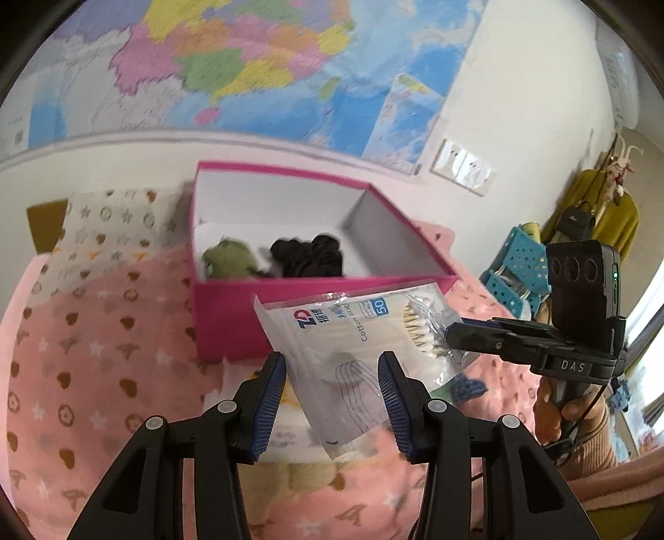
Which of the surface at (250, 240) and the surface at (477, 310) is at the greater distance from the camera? The surface at (477, 310)
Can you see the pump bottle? Nope
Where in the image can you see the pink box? (233, 315)
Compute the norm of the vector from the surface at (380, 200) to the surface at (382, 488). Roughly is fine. 40 centimeters
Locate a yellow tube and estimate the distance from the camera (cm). No yellow tube visible
